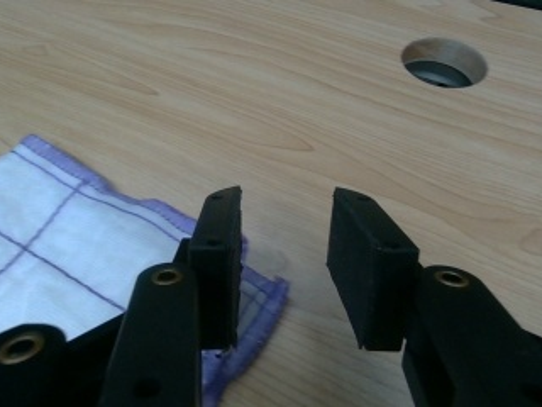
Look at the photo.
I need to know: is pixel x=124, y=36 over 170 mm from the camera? yes
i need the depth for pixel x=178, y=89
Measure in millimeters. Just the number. 214
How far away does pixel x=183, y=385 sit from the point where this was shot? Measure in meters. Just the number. 0.048
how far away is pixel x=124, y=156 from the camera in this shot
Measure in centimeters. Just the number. 18.4
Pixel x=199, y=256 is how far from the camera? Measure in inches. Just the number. 2.9
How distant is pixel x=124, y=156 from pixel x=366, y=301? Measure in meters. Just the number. 0.149
